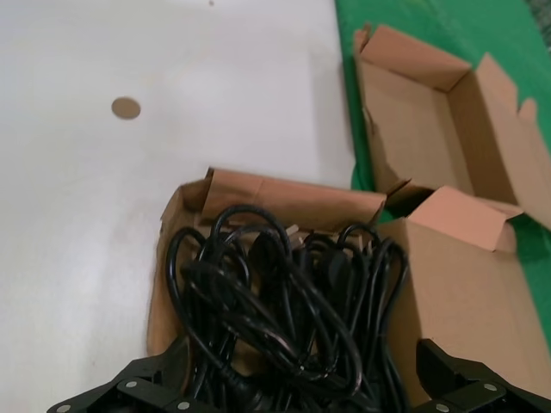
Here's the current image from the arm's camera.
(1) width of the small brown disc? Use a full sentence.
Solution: Side to side, the width of the small brown disc is about 1.0 inches.
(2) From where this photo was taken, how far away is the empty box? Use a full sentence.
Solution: The estimated depth of the empty box from the camera is 18.5 inches.
